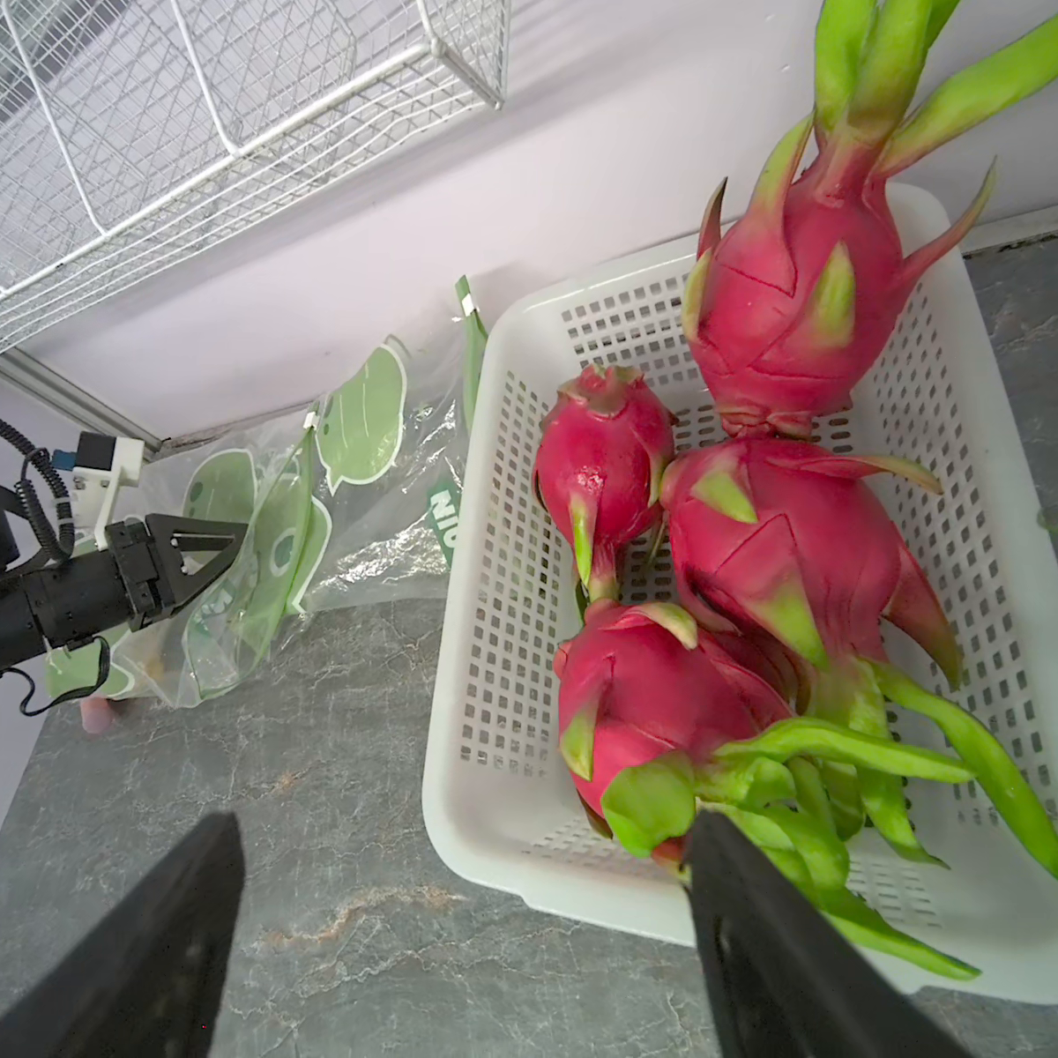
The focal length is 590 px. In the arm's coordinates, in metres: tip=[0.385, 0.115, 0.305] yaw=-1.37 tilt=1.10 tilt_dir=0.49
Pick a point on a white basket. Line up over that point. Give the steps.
White basket: at (1055, 942)
Where the gripper would land: (736, 898)
Gap right in the picture ≈ 0.105 m
Gap up in the picture ≈ -0.013 m
Picture right, in the arm's axes = (cos(yaw), sin(yaw)) = (cos(-1.37), sin(-1.37)) = (0.199, -0.980)
Picture up, in the arm's axes = (-sin(yaw), cos(yaw)) = (0.980, 0.199)
Move = gap right · picture right + gap up · picture up = 0.105 · (0.199, -0.980) + (-0.013) · (0.980, 0.199) = (0.008, -0.105) m
Goal = tip + move = (0.385, 0.115) + (0.008, -0.105) = (0.393, 0.010) m
Length of the move = √(0.008² + (-0.105)²) = 0.105 m
Lined up before moving (within 0.02 m)? 0.105 ≥ 0.02, so no
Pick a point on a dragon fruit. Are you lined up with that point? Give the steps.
Dragon fruit: at (608, 446)
Where the gripper would land: (736, 898)
Gap right in the picture ≈ -0.009 m
Gap up in the picture ≈ 0.211 m
Picture right, in the arm's axes = (cos(yaw), sin(yaw)) = (cos(-1.37), sin(-1.37)) = (0.199, -0.980)
Picture up, in the arm's axes = (-sin(yaw), cos(yaw)) = (0.980, 0.199)
Move = gap right · picture right + gap up · picture up = -0.009 · (0.199, -0.980) + 0.211 · (0.980, 0.199) = (0.205, 0.051) m
Goal = tip + move = (0.385, 0.115) + (0.205, 0.051) = (0.590, 0.166) m
Length of the move = √(0.205² + 0.051²) = 0.211 m
Lined up (within 0.02 m)? 0.211 ≥ 0.02, so no
